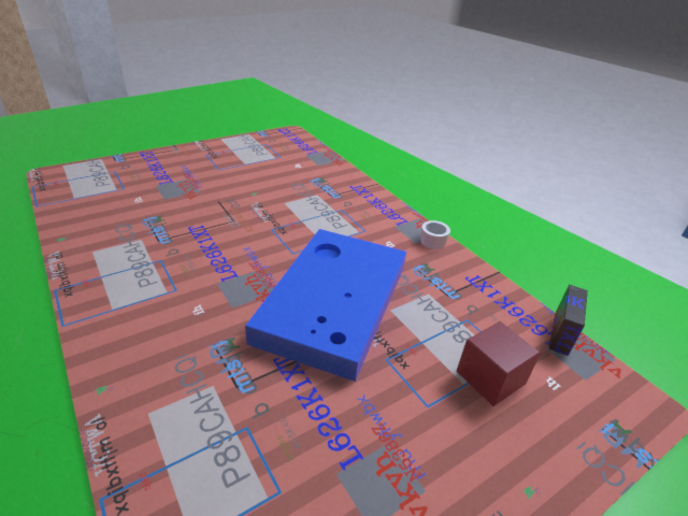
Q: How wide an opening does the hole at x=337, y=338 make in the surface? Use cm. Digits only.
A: 1.3
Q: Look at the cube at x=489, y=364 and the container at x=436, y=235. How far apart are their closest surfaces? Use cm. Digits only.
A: 14.4
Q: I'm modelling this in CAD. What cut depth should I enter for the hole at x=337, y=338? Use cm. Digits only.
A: 1.1
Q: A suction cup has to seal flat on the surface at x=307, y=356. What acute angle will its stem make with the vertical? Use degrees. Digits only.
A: 90
